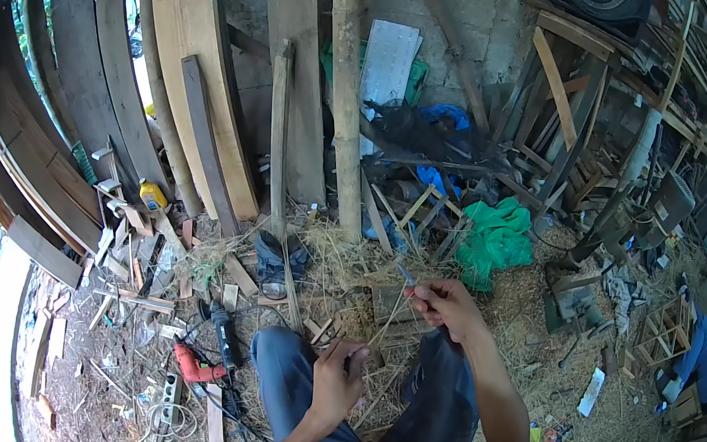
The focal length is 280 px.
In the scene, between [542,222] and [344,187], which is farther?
[542,222]

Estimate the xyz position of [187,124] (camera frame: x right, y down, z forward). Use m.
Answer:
(-0.598, -0.349, 0.824)

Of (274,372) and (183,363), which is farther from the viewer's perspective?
(183,363)

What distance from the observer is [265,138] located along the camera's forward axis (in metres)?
1.275

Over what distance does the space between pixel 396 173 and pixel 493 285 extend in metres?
0.730

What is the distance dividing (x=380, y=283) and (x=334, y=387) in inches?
19.77

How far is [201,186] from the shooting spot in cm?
100.3

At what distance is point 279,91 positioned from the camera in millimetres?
815

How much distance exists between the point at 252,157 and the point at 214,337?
0.779 metres

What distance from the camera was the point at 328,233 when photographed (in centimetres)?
102.2

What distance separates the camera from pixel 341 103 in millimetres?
800

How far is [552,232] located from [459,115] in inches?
30.82

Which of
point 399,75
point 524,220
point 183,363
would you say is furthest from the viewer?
point 399,75

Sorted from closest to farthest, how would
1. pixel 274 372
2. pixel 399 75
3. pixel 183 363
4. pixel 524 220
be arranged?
pixel 274 372, pixel 183 363, pixel 524 220, pixel 399 75

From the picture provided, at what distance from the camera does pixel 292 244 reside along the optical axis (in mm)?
1053

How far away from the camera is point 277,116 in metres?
0.852

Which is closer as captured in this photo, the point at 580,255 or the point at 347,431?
the point at 347,431

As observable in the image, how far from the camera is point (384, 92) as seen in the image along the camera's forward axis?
113.1 centimetres

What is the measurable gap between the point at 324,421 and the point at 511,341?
86.0 centimetres

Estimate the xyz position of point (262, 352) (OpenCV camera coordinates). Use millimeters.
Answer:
(-169, 241, 449)

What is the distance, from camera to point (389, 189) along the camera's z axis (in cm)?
125.9

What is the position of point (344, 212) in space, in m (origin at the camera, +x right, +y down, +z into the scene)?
(-0.032, -0.031, 1.002)

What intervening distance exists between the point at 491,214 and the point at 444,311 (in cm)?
69.9
